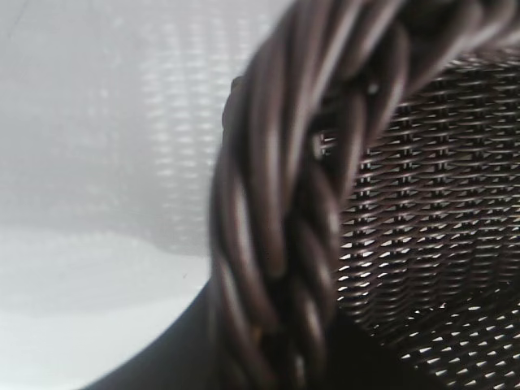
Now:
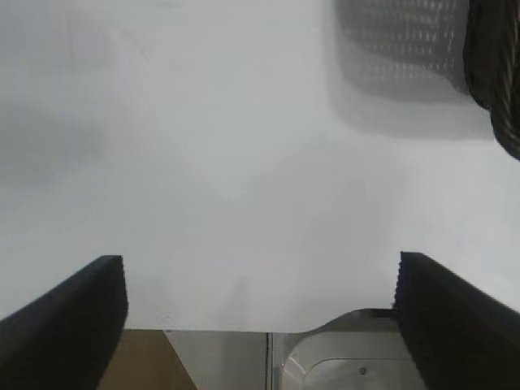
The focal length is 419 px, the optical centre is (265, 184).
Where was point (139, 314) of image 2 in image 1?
out of view
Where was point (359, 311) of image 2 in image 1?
out of view
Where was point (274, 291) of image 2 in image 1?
out of view
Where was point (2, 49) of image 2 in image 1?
out of view
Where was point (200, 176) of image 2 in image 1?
out of view
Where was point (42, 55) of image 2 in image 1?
out of view
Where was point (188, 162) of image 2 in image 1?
out of view
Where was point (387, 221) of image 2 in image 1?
out of view
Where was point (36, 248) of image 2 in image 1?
out of view
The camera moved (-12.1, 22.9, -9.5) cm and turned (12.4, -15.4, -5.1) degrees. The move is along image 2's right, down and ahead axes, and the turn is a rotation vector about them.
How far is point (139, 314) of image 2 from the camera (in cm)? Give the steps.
Match in image 1: out of view, so can't triangulate
Depth ≈ 26.6 cm
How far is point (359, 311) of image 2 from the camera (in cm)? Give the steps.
Match in image 1: out of view, so can't triangulate
Depth ≈ 27.4 cm
